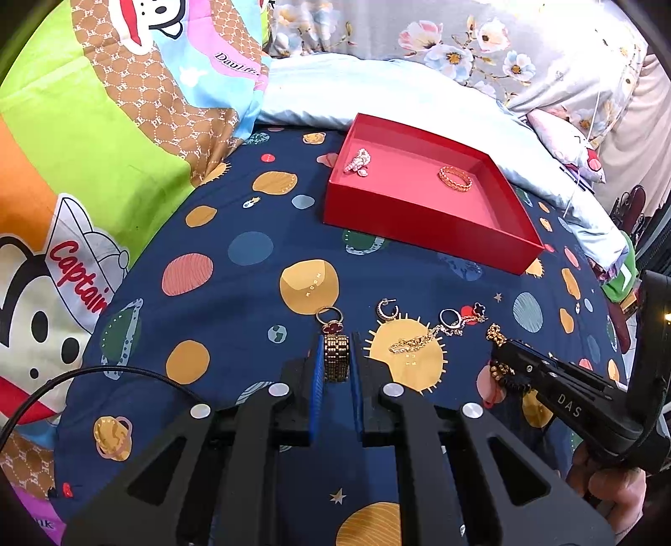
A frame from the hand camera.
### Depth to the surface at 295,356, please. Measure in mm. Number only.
169

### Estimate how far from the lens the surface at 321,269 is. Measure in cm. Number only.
20.1

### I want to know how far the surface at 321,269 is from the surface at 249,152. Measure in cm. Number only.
24.4

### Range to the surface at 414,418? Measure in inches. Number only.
2.4

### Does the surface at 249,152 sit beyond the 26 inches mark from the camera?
no

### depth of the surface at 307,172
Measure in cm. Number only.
30.8

